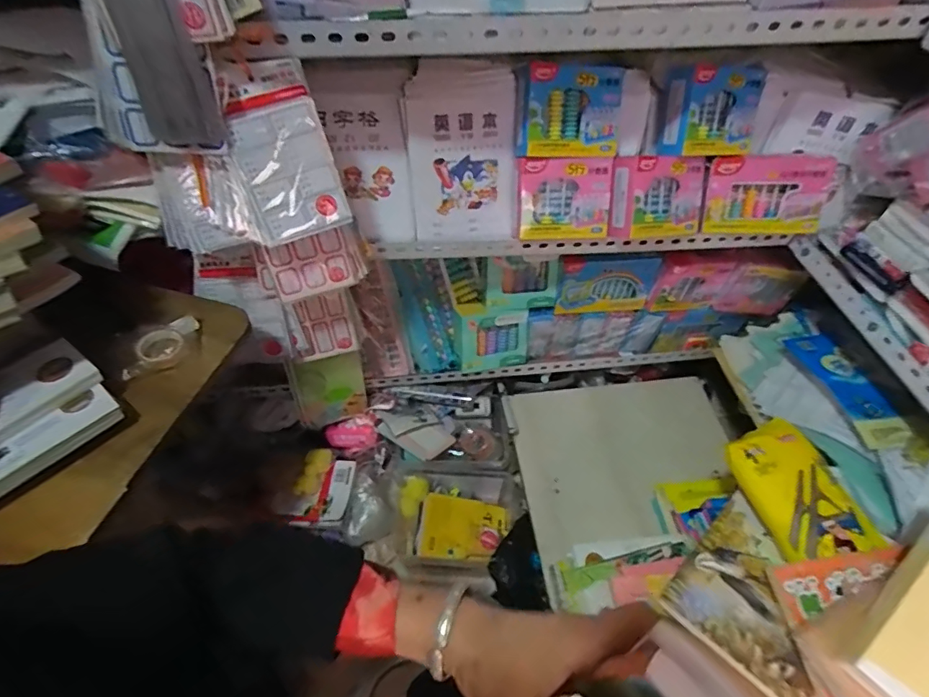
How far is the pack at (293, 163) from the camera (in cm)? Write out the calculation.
Opposite edges: (231, 63), (291, 241)
Physical span ~ 19.5 cm
Apparent span = sqrt((291 - 231)**2 + (241 - 63)**2) = 188 px
Focal length ~ 500 px
Distance from the camera = focal length * physical span / apparent span = 500 * 19.5 / 188 = 51.9 cm
